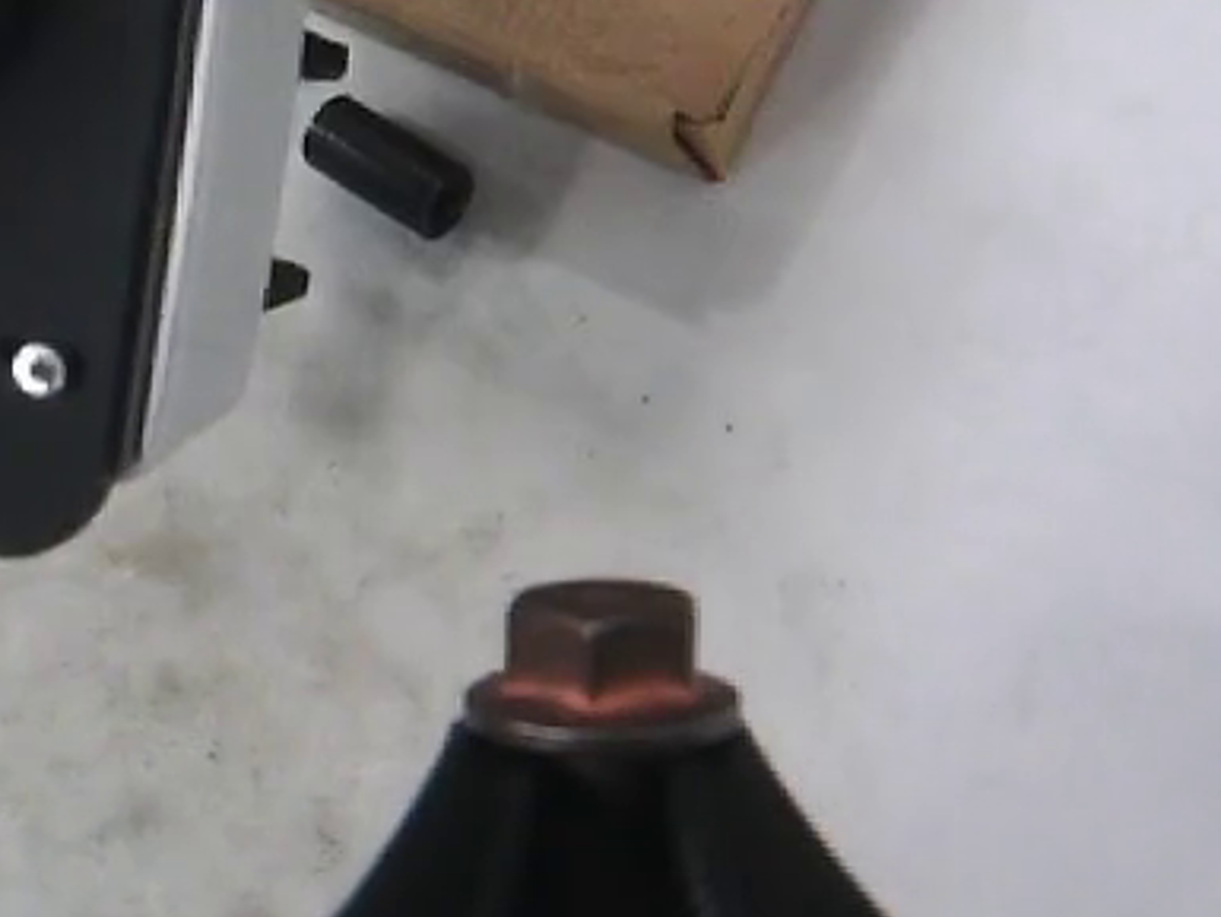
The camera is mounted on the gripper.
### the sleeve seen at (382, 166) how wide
around 1.8 centimetres

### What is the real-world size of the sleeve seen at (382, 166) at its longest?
around 3.8 centimetres

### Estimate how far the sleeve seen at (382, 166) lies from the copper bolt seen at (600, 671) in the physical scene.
around 23.3 centimetres

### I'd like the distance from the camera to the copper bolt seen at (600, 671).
around 10.6 centimetres

